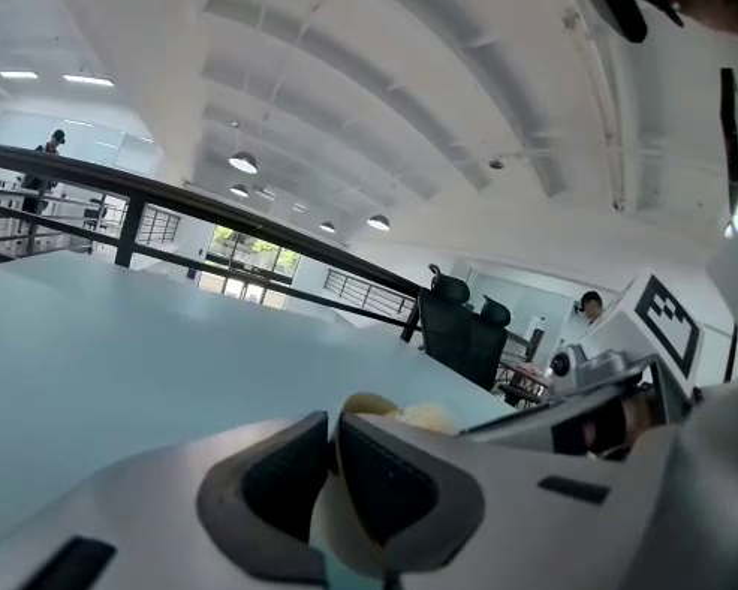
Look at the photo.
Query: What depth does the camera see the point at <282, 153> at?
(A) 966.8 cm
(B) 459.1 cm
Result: B
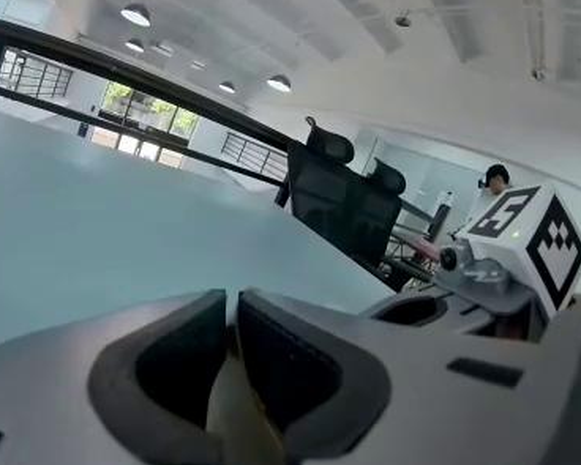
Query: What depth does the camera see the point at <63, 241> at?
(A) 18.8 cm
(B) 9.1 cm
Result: A
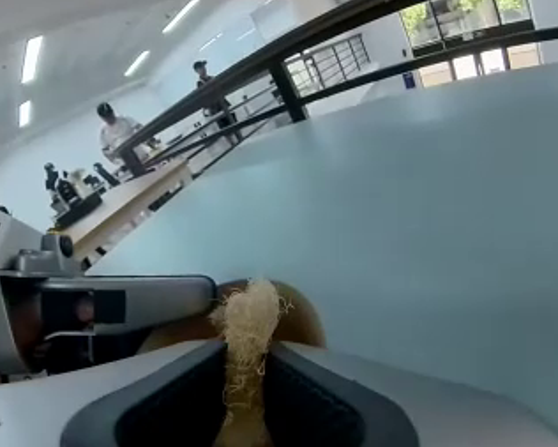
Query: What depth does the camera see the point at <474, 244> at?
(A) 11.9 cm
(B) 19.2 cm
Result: B
